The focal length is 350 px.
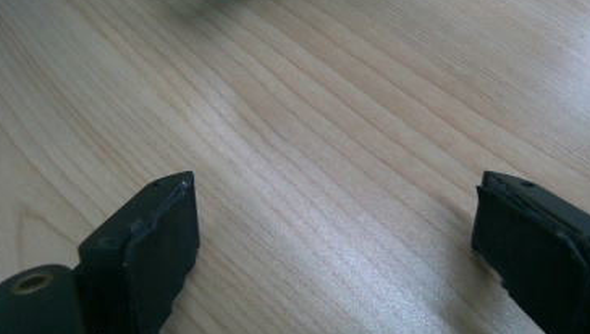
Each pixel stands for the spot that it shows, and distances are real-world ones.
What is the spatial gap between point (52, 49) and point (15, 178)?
2.35 inches

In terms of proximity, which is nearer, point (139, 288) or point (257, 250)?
point (139, 288)

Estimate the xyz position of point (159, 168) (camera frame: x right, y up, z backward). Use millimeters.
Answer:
(-44, -1, -116)

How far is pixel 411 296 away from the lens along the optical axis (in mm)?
94

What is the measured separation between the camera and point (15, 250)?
0.104 m

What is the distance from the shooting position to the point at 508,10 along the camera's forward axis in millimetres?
148

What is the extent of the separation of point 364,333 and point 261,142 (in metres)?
0.066

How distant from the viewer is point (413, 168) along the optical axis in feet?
0.370

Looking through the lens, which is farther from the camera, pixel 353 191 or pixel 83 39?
pixel 83 39

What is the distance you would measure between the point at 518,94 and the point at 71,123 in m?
0.161

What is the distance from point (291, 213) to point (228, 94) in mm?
53

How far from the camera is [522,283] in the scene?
0.068 meters

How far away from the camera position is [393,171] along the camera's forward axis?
0.369 feet

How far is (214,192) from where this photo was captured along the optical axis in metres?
0.111

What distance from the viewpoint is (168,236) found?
0.074 meters

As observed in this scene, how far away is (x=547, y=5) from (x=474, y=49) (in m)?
0.046

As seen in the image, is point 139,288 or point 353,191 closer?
point 139,288

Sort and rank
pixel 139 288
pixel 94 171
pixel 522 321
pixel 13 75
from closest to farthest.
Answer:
pixel 139 288, pixel 522 321, pixel 94 171, pixel 13 75

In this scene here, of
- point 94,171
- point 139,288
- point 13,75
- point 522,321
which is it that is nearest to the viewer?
point 139,288

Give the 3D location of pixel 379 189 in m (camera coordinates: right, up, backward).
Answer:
(0.026, -0.007, -0.110)

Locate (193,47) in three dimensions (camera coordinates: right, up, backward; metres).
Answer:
(-0.041, 0.048, -0.143)

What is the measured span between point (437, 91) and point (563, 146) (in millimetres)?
45

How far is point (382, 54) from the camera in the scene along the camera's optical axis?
0.138 metres
